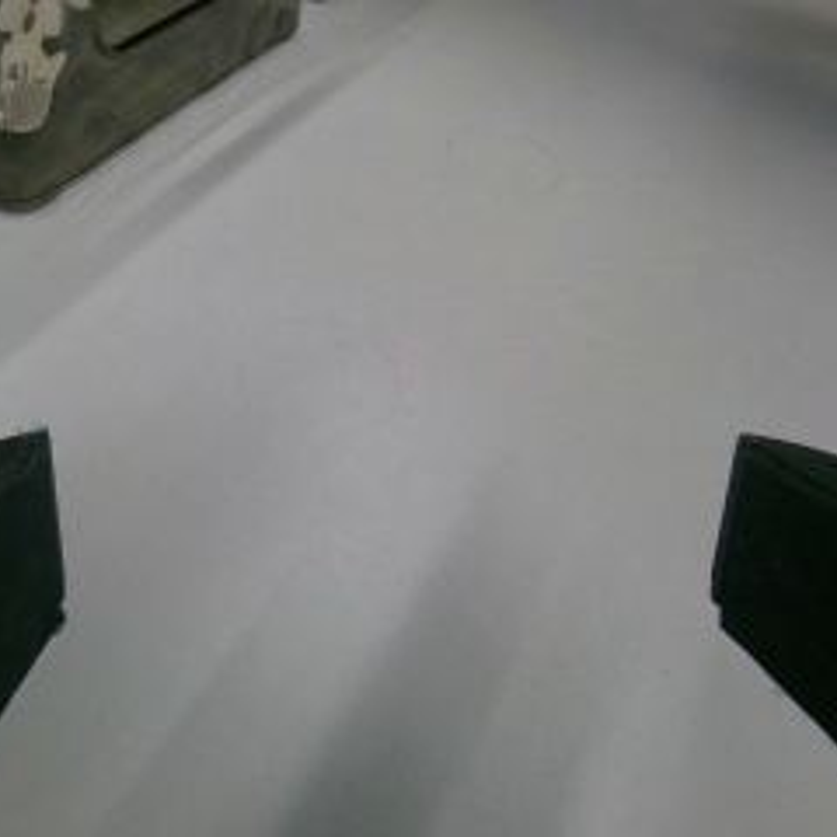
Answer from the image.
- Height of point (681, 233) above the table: 0.0 inches
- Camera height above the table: 5.6 inches
